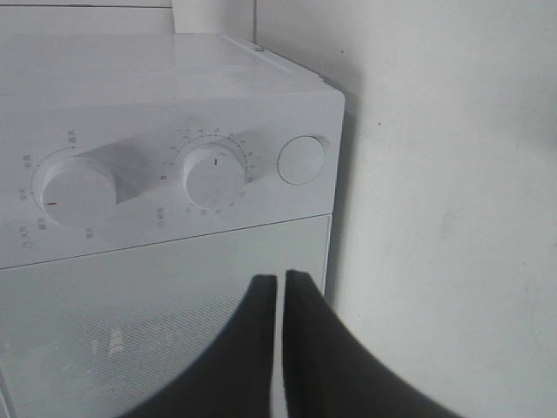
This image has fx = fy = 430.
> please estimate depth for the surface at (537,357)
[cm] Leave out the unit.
18.9
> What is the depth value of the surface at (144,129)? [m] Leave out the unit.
0.248
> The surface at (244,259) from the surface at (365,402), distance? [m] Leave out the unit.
0.255
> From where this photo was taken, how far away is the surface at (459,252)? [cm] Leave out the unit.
22.7
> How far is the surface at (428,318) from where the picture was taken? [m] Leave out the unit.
0.258
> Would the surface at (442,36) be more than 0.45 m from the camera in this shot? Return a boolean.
False
